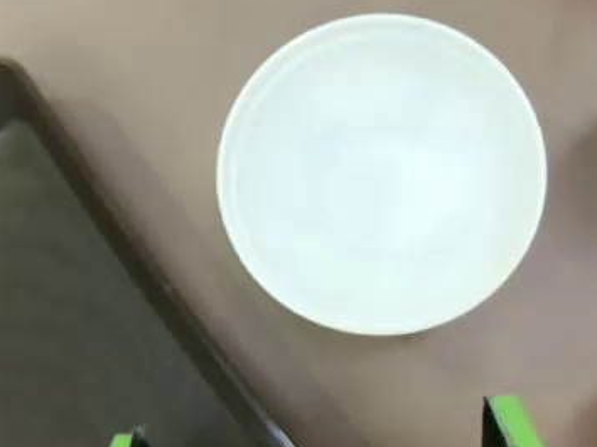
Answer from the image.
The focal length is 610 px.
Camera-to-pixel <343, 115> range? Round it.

21 cm.

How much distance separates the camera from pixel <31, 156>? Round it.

27 cm.

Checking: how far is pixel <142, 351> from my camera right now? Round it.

25 cm.

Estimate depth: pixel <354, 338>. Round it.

24 cm.

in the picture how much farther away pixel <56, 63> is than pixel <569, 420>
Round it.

6 cm.

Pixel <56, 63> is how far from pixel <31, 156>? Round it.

5 cm.

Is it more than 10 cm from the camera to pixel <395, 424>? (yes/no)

Yes.

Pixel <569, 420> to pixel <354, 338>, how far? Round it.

9 cm.

